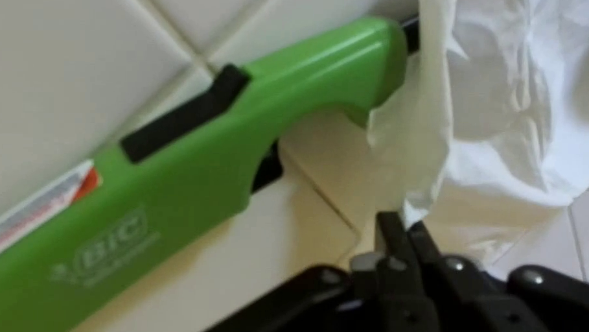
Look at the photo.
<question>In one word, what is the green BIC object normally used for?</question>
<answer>Lighting</answer>
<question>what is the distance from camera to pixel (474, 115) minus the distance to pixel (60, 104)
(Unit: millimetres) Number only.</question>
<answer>38</answer>
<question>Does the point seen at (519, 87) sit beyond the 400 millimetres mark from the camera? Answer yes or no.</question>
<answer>No</answer>
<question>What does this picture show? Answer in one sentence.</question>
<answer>A black gripper is holding crumpled white material next to a green BIC utility lighter on a pale tiled surface.</answer>
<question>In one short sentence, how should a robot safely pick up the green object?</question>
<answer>Grip it by its green body and avoid pressing the trigger.</answer>
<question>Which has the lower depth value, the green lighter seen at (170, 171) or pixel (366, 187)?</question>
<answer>green lighter seen at (170, 171)</answer>
